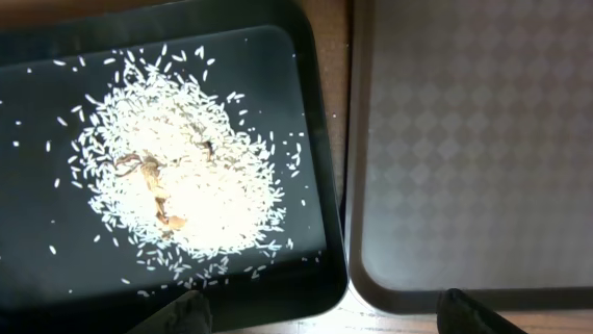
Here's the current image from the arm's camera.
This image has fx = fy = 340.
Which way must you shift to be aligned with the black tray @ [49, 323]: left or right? Left, I think.
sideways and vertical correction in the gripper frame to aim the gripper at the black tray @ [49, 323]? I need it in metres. Go 0.196 metres to the left and 0.123 metres down.
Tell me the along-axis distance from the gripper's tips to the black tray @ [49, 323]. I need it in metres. That'd be 0.103 metres.
